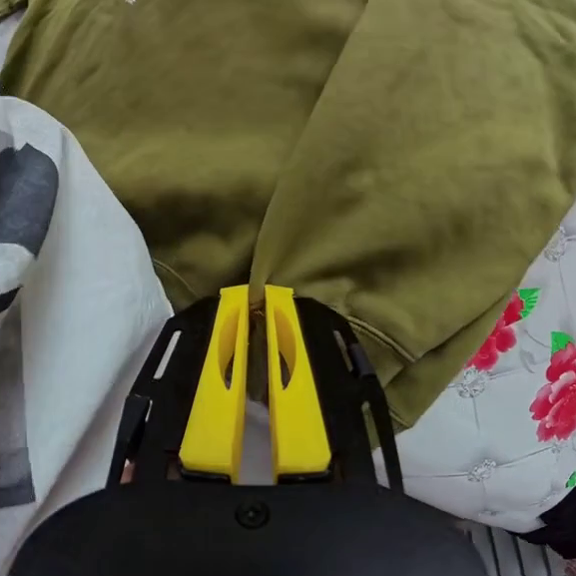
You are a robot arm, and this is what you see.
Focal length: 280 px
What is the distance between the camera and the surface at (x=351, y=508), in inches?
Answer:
The surface at (x=351, y=508) sits about 1.7 inches away.
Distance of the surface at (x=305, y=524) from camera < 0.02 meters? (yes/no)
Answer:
no
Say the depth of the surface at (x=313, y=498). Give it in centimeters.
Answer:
4.6 centimeters from the camera.
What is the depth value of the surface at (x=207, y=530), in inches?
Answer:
It's roughly 1.5 inches from the lens.
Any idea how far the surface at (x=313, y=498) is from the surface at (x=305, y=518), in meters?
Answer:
Best guess: 0.004 meters.
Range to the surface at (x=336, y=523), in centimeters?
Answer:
Somewhere near 4.2 centimeters.
